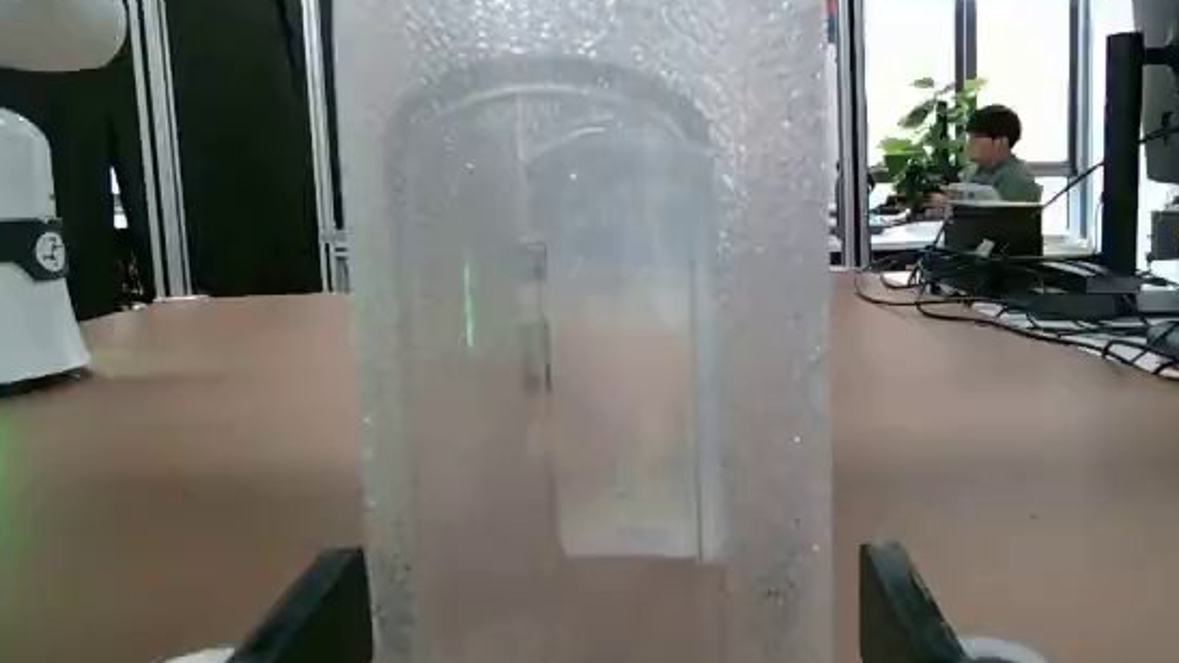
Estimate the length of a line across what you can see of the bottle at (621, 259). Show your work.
Physical span ≈ 7.4 cm
Endpoints: (357, 266), (828, 255)
Span in pixels = sqrt((828 - 357)^2 + (266 - 255)^2) = 471 px
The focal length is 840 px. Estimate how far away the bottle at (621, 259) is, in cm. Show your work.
Depth = focal length * physical span / span in pixels = 840 * 7.4 / 471 = 13.2 cm
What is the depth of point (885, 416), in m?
0.57
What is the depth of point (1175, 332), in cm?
70.5
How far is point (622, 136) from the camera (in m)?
0.13
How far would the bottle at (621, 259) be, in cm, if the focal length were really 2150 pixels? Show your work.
Depth = focal length * physical span / span in pixels = 2150 * 7.4 / 471 = 33.8 cm
